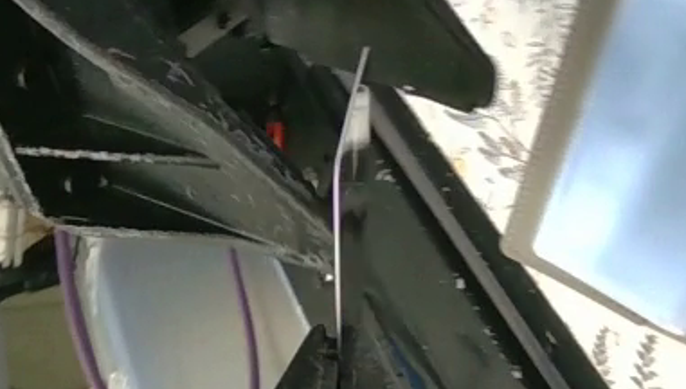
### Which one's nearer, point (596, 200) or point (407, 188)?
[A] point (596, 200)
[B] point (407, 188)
[A]

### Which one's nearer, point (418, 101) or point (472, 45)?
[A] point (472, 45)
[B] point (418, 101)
[A]

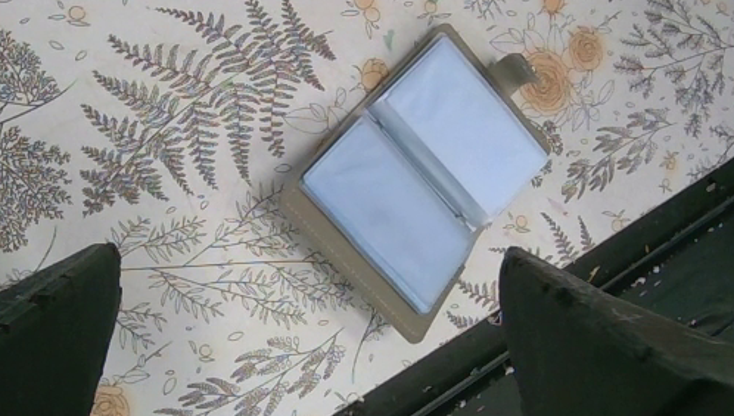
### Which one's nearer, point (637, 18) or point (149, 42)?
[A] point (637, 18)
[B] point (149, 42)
[B]

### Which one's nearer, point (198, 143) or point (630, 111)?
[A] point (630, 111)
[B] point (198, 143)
[B]

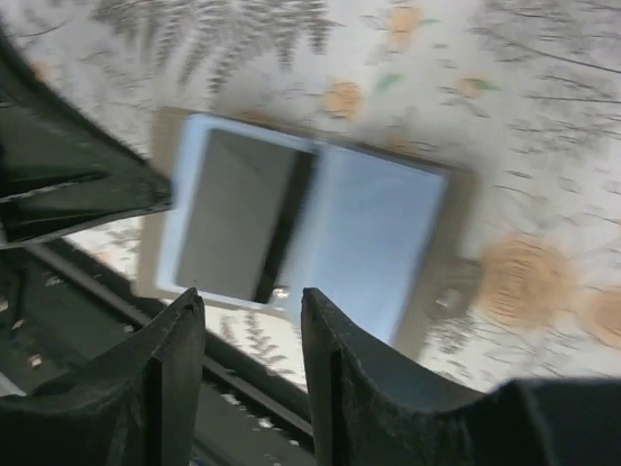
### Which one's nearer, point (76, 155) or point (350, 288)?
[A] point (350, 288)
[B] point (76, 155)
[B]

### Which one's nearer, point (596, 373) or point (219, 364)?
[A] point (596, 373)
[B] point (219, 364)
[A]

